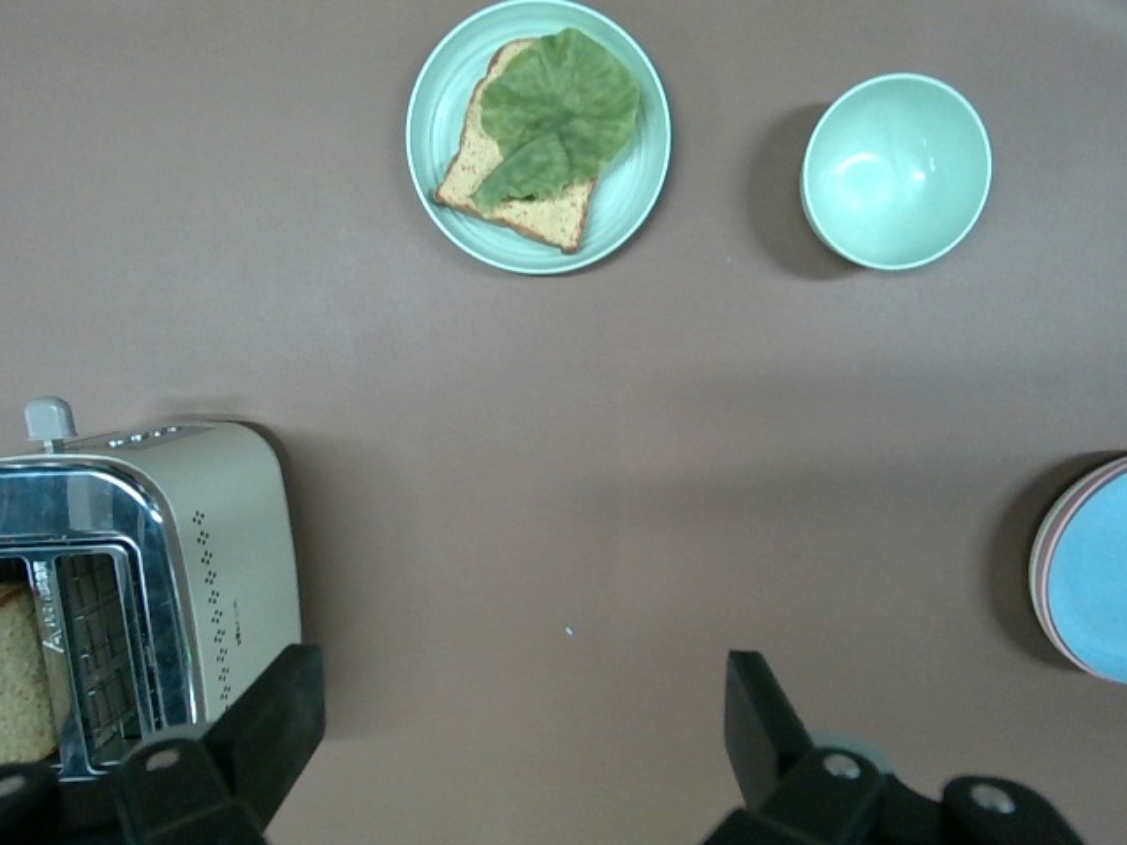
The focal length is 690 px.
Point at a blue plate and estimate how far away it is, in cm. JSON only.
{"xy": [631, 183], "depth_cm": 52.5}
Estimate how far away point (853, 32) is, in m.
0.519
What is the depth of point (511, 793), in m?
0.608
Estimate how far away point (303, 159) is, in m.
0.532
